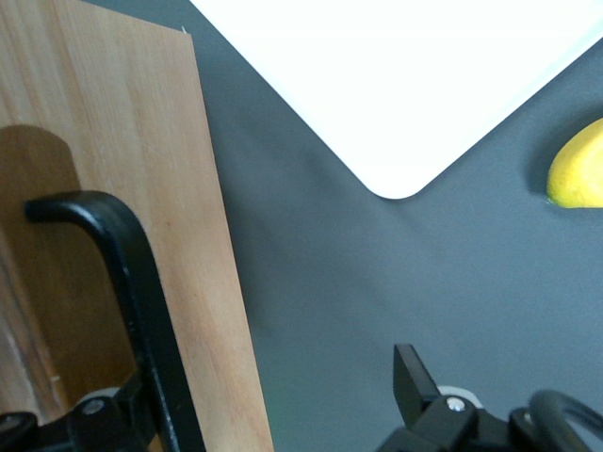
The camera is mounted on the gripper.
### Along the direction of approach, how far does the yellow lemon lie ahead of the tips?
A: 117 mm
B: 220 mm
A

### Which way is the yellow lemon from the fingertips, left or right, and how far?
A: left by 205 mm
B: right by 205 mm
B

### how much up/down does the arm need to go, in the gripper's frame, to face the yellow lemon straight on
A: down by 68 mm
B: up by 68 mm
B

